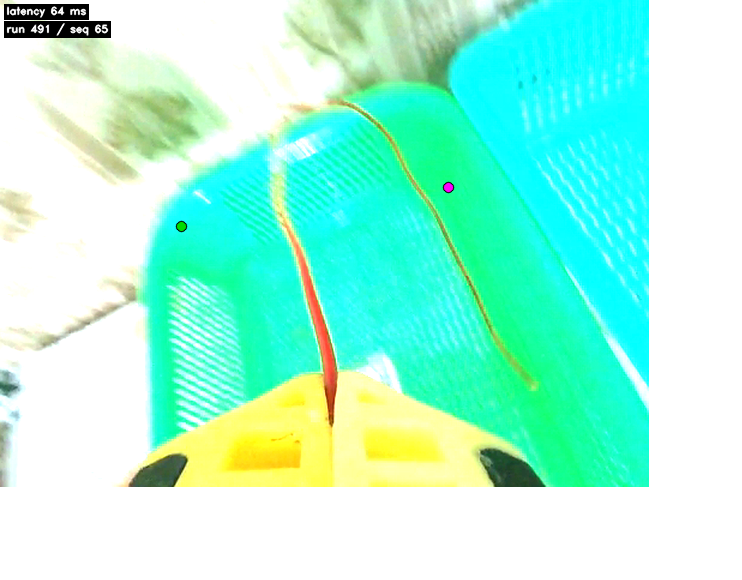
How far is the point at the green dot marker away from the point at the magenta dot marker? 21.4 cm
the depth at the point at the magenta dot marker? 36.3 cm
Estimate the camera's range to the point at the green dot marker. 37.7 cm
